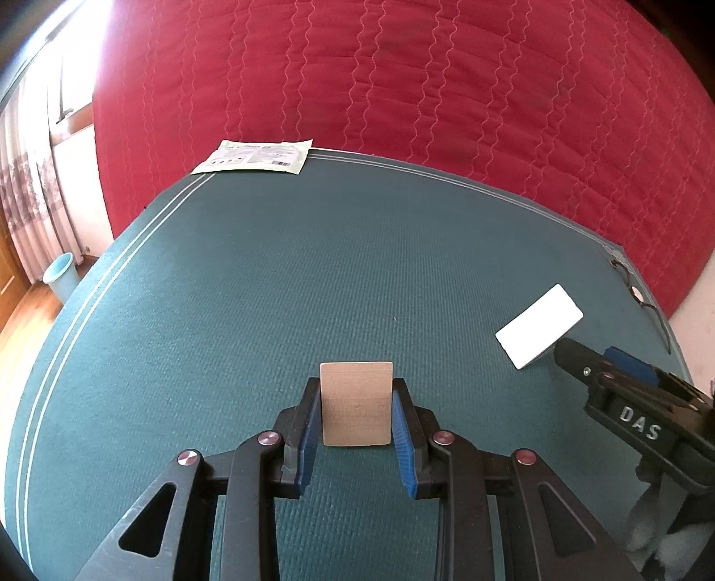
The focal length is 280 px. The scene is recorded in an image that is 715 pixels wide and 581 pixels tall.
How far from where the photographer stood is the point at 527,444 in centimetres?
12.3

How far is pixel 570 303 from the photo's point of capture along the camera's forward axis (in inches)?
5.52

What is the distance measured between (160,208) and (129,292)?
0.124 m

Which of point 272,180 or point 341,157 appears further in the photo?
point 341,157

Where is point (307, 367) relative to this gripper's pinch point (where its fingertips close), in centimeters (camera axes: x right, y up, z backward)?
(-2.7, 0.8, -0.8)

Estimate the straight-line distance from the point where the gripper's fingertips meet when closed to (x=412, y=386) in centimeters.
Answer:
2.9

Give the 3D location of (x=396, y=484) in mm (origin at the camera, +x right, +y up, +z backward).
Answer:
(16, -76, -107)

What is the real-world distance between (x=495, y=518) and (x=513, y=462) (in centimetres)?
6.0

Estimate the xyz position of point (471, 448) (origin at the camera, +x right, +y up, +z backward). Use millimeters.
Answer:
(33, -40, -71)

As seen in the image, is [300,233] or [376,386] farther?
[300,233]

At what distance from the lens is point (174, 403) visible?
0.112 metres

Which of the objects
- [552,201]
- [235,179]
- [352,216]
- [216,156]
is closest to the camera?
[352,216]

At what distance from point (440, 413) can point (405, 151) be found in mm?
367

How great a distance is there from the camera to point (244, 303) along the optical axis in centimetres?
15.9

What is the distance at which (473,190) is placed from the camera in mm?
333

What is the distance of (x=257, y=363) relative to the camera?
0.445ft

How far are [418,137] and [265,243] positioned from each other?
29.3 cm

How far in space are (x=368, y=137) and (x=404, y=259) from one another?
0.259m

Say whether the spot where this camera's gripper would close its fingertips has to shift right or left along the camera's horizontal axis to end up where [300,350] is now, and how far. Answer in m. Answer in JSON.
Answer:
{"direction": "left", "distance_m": 0.031}

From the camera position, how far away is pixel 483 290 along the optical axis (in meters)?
0.197

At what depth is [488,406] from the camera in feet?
0.450

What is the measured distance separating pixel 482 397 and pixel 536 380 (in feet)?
0.158

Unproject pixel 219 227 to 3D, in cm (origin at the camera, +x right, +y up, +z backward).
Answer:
(-11.9, 7.3, -20.4)

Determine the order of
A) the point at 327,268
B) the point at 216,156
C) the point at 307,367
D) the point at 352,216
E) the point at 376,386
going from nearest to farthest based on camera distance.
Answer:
the point at 376,386, the point at 307,367, the point at 327,268, the point at 352,216, the point at 216,156

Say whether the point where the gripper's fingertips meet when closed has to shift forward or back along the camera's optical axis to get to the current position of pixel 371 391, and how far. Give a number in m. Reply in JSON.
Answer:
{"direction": "back", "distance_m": 0.020}

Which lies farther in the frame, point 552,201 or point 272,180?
point 552,201

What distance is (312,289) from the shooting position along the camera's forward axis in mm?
173
